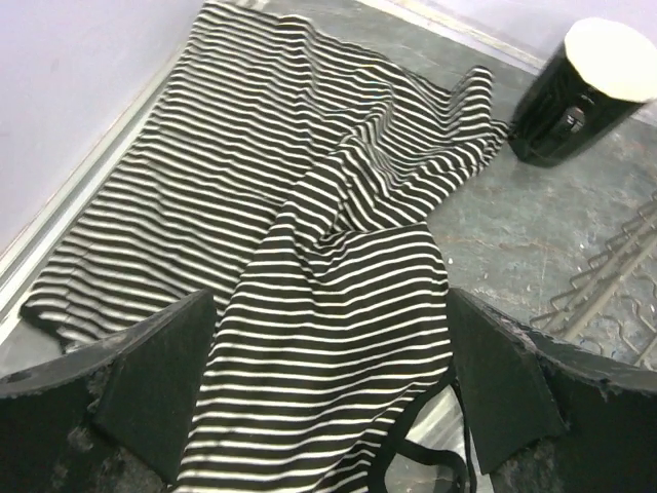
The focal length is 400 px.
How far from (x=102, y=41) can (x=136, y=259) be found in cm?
19.4

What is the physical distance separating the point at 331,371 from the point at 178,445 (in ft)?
0.562

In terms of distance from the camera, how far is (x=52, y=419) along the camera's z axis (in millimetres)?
63

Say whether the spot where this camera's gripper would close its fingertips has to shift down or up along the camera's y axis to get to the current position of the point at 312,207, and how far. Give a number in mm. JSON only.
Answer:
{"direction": "up", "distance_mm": 48}

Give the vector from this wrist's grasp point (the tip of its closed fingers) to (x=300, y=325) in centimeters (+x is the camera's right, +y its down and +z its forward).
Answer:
(-2.2, 3.8, 13.8)

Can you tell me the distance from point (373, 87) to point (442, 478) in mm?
340

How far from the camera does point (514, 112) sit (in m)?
0.425

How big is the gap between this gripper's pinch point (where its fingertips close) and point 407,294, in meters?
0.145

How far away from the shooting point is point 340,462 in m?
0.253

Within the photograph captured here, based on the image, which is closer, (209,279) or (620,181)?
(209,279)

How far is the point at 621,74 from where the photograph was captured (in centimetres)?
30.3

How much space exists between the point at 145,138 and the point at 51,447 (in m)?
0.341

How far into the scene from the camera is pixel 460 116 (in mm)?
368

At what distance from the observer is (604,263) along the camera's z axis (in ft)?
1.194

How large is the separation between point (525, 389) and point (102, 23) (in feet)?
1.320

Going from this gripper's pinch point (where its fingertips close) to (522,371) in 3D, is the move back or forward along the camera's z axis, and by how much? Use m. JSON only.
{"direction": "back", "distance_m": 0.061}

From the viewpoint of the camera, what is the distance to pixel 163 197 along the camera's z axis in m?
0.329

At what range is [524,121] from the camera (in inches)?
14.64

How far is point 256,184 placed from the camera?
1.117ft

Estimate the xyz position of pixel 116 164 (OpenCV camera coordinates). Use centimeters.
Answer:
(-19.2, -7.1, 34.9)

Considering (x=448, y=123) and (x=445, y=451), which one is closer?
(x=445, y=451)

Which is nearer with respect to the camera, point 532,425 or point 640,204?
point 532,425

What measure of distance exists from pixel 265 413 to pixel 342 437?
0.172 ft

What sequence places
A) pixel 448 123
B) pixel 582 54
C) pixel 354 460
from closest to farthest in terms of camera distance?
pixel 354 460
pixel 582 54
pixel 448 123

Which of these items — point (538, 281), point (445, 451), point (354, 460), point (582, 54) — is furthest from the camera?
point (538, 281)

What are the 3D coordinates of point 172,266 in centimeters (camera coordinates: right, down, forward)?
(-12.3, 1.6, 30.3)

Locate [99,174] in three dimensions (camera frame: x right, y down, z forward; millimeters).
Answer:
(-208, -63, 350)
